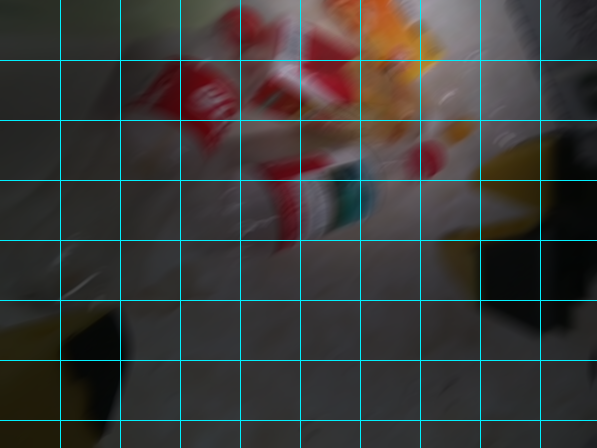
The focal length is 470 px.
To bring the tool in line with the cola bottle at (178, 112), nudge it left.
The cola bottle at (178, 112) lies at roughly 28.2 cm from the camera.
